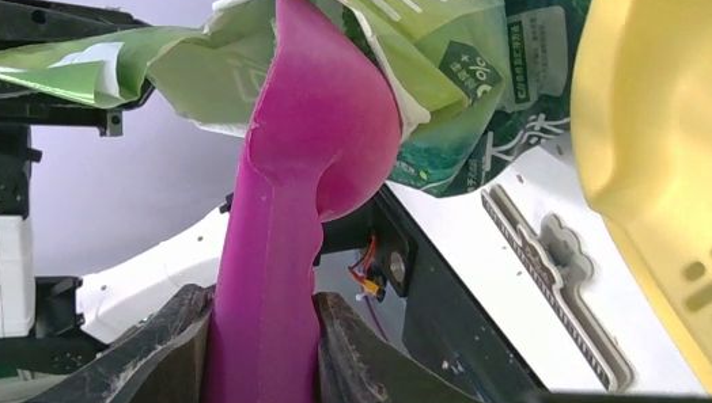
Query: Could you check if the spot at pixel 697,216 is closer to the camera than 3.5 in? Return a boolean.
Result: false
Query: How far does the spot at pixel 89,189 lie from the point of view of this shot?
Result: 810 mm
